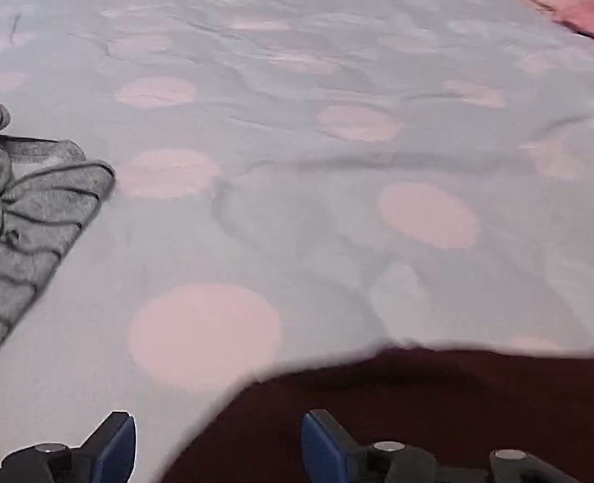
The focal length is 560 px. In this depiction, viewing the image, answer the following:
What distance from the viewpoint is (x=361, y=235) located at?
34.6 cm

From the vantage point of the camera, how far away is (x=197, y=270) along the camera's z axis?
0.990ft

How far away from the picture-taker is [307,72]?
0.557 meters

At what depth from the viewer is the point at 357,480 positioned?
97 mm

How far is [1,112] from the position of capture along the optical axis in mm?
352

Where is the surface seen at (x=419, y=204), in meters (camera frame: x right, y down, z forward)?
(0.085, -0.026, 0.382)

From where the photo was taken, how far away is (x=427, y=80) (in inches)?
22.87

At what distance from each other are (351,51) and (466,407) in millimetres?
492

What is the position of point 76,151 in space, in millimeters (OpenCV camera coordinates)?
(-149, -64, 358)

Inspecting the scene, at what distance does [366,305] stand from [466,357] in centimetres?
6.1

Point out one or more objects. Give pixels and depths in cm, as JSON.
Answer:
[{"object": "dark maroon garment", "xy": [519, 435], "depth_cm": 23.4}]

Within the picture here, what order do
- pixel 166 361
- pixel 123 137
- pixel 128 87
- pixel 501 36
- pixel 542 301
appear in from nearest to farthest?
pixel 166 361 → pixel 542 301 → pixel 123 137 → pixel 128 87 → pixel 501 36

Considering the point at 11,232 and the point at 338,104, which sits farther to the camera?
the point at 338,104

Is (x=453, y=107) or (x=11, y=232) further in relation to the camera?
(x=453, y=107)

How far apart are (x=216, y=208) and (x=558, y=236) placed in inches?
9.74

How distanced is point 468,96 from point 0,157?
454 mm

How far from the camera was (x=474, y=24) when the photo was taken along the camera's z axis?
2.728ft

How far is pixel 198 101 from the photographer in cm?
47.6
